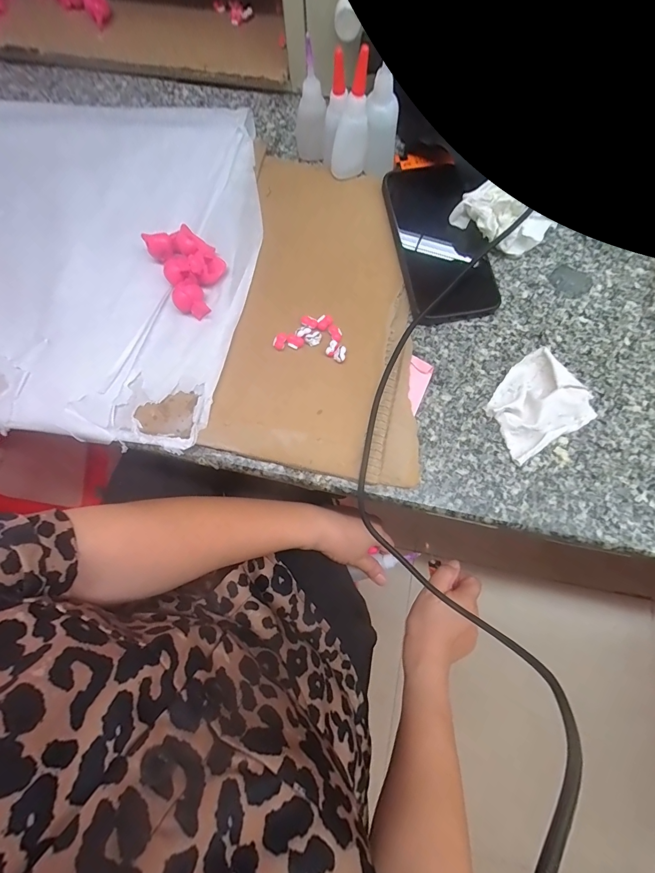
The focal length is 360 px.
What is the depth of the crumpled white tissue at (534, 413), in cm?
29.6
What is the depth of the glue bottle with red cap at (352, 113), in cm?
32.6
